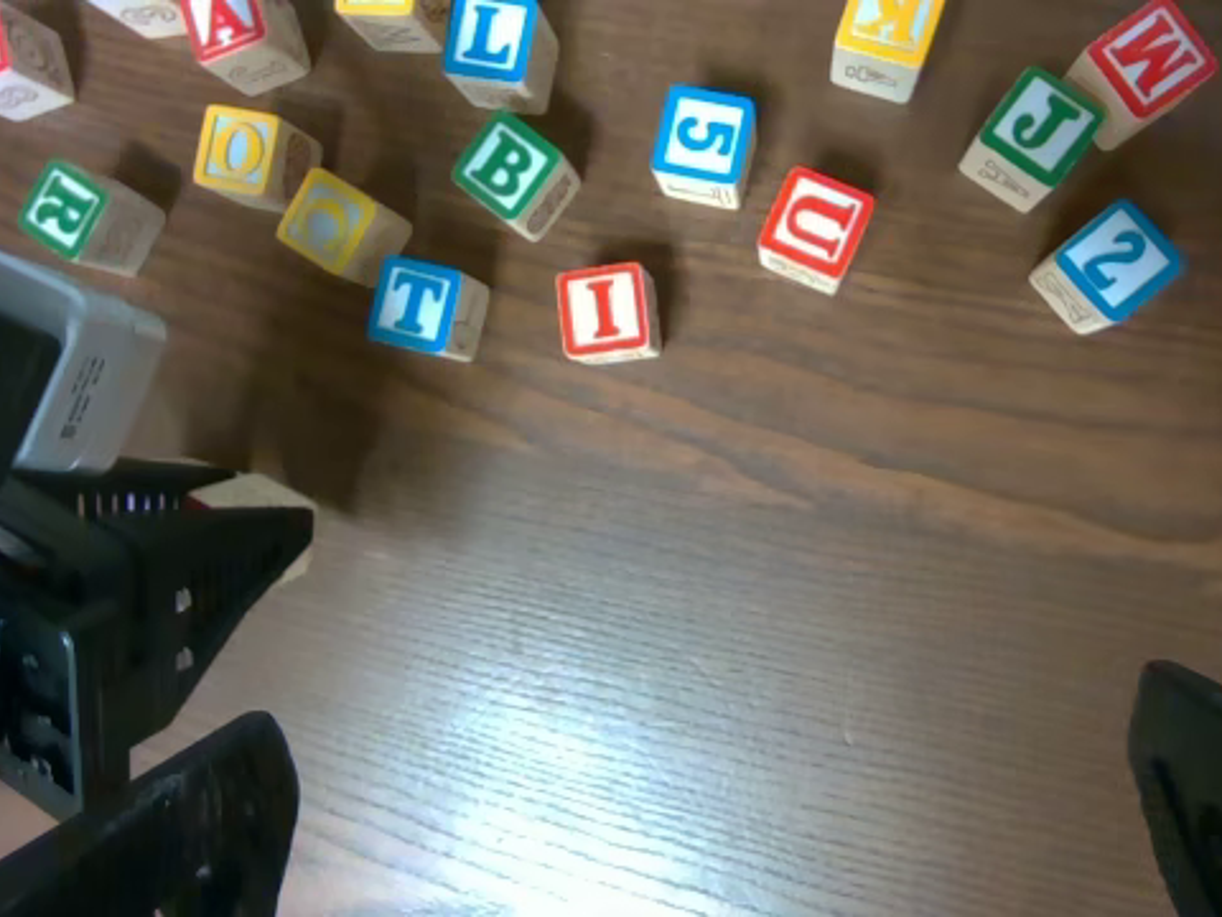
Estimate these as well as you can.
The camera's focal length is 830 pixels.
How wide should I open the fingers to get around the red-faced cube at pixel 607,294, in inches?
1.3 in
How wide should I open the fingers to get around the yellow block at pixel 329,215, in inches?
1.2 in
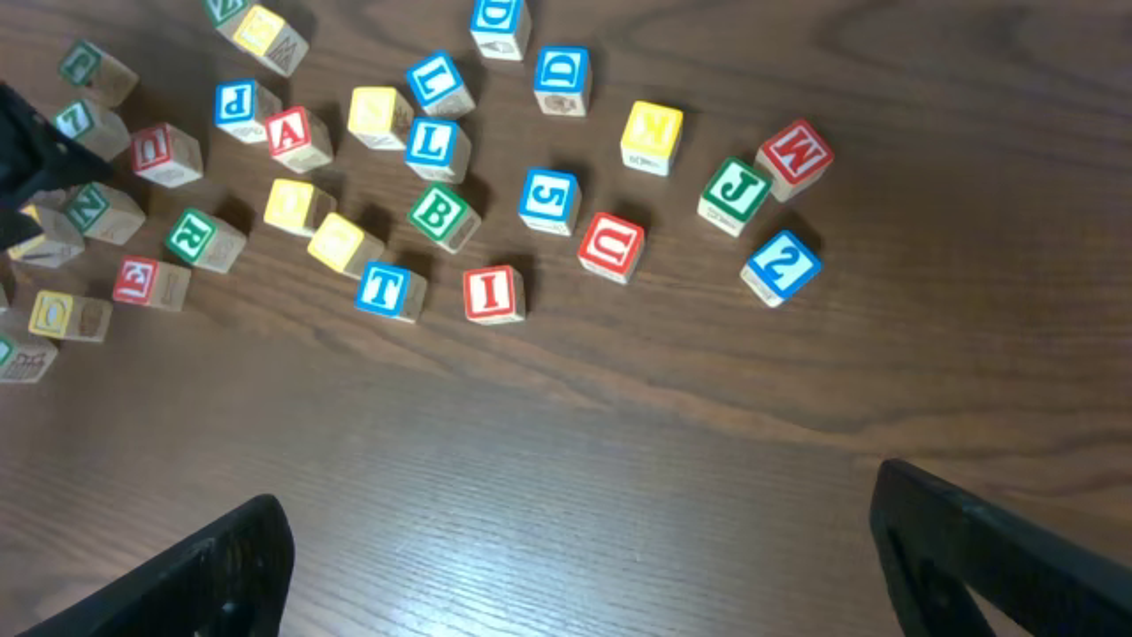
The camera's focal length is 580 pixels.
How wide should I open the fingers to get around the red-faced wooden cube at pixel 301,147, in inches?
1.5 in
